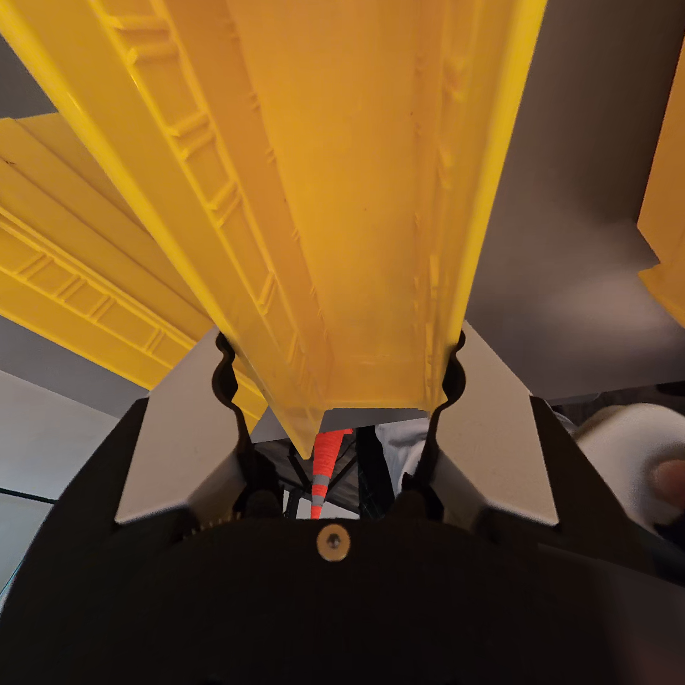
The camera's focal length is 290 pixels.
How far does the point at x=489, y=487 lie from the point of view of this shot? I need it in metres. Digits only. 0.062
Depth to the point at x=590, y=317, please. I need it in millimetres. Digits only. 264
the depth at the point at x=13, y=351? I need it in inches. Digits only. 17.4
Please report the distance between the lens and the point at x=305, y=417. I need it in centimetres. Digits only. 21.6
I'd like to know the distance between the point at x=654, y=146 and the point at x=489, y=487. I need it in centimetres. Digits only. 23.1
